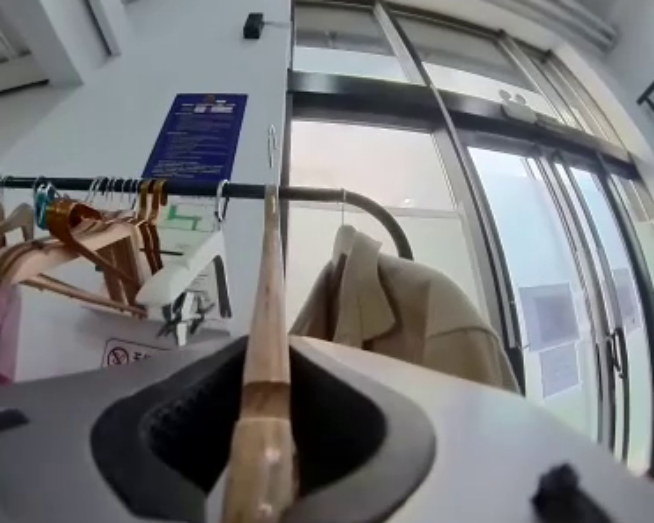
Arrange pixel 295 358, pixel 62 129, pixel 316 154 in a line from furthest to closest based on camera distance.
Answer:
1. pixel 316 154
2. pixel 62 129
3. pixel 295 358

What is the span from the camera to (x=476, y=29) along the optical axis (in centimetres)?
244.3

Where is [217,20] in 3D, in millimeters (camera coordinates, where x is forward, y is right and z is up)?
(1061, -580, 1397)

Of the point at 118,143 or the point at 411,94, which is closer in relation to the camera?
the point at 118,143

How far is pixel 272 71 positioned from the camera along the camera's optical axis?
949 millimetres

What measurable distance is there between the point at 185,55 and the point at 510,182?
1.940m

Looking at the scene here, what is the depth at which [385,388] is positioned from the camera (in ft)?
0.262

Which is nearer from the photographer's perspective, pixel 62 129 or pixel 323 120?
pixel 62 129

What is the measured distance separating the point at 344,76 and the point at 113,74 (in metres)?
1.303

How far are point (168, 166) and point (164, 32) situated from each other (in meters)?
1.098

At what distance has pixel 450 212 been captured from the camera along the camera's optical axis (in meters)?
1.290

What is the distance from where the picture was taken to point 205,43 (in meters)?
0.963

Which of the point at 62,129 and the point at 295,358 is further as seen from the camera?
the point at 62,129

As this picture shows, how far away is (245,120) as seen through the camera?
827mm

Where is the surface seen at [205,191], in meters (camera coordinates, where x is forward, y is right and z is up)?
(0.403, -0.203, 0.115)

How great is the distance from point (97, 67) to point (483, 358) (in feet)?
5.781

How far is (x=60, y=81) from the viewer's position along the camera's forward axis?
28.27 inches

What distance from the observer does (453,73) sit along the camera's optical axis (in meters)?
1.898

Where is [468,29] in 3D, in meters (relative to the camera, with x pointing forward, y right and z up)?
(2.422, 1.906, 2.675)

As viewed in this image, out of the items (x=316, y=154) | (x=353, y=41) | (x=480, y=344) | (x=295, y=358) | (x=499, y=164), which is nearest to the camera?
(x=295, y=358)

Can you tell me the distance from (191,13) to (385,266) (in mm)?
1950

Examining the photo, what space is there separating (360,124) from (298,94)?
404mm

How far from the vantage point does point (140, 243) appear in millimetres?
383
